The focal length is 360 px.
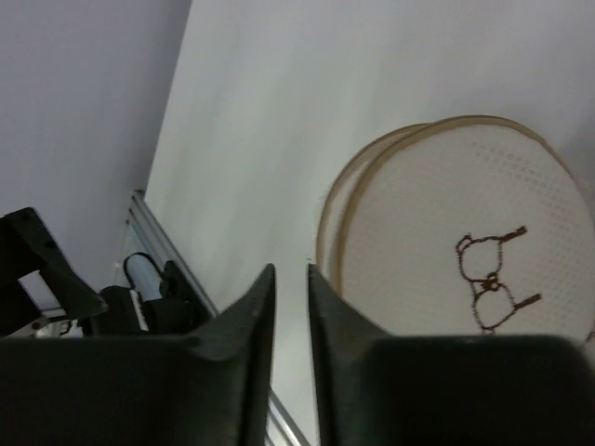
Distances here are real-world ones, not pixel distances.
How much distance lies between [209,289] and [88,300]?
0.268 metres

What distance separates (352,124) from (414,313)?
21.0 cm

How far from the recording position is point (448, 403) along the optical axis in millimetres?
30

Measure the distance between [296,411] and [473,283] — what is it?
290 millimetres

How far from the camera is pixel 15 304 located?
0.291m

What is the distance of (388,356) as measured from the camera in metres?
0.035

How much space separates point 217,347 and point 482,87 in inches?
10.46

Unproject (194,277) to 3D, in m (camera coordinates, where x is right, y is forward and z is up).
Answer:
(-0.155, 0.557, -0.082)

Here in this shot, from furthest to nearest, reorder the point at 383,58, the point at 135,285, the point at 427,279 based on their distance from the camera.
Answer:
1. the point at 135,285
2. the point at 383,58
3. the point at 427,279

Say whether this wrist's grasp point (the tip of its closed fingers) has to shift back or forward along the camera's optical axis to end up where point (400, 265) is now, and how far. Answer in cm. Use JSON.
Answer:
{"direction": "forward", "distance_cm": 2.7}

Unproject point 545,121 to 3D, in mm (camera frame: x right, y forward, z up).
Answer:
(159, 229, 65)

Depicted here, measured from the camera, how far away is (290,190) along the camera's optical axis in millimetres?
400

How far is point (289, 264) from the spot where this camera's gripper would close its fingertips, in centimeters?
25.4

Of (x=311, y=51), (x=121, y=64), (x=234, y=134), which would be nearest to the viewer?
(x=311, y=51)

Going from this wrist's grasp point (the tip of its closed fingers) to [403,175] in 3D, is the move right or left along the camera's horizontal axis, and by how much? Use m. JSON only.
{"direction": "right", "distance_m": 0.052}

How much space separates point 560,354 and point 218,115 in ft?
1.709

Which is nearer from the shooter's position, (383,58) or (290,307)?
(383,58)

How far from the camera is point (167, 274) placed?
59.6 centimetres

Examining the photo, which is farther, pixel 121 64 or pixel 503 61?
pixel 121 64

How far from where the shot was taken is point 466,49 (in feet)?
0.868

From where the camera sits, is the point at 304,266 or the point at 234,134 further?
the point at 234,134

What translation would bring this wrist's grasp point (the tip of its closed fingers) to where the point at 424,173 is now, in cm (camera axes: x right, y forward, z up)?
(6.3, 2.3, 4.5)

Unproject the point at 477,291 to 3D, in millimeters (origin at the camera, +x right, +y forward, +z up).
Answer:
(92, 183, -34)

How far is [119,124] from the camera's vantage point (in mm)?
652

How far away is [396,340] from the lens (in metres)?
0.034

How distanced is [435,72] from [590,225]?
16.0 cm

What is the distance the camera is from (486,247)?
7.06 inches
